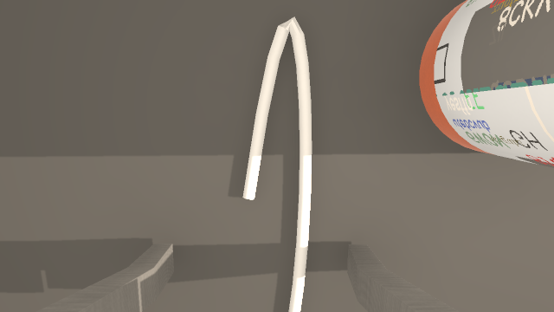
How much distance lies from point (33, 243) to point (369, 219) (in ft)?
0.483

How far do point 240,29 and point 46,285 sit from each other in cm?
14.2

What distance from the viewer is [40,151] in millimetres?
150

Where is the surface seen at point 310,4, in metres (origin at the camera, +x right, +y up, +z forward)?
(0.013, 0.059, 0.136)

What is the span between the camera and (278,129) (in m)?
0.143

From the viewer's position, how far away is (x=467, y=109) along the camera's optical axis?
0.342 feet

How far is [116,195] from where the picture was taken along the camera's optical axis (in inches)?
5.91

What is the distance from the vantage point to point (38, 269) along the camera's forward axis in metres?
0.156

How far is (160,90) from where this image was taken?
143mm

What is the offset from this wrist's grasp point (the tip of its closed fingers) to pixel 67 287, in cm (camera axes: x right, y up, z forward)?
(-8.7, -1.6, 1.2)

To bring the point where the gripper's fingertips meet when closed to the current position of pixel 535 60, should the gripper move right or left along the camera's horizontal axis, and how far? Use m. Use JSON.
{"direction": "right", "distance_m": 0.059}

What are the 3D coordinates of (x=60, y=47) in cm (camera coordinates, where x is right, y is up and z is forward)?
(-8.9, 4.5, 14.4)

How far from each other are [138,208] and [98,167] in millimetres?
24

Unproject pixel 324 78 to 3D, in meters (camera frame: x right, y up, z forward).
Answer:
(0.019, 0.031, 0.139)

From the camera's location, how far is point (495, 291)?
0.478ft

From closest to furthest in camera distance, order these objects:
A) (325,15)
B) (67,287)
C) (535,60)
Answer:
1. (535,60)
2. (325,15)
3. (67,287)

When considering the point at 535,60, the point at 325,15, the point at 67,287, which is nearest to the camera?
the point at 535,60

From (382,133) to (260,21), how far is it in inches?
2.59

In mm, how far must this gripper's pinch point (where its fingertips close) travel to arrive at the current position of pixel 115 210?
66

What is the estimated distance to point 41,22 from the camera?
0.468ft

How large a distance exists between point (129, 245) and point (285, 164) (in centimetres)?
7.7

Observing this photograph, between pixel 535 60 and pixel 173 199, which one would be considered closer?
pixel 535 60

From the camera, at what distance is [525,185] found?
0.458 ft

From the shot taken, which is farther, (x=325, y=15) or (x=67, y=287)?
(x=67, y=287)

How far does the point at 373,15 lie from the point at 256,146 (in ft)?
0.223
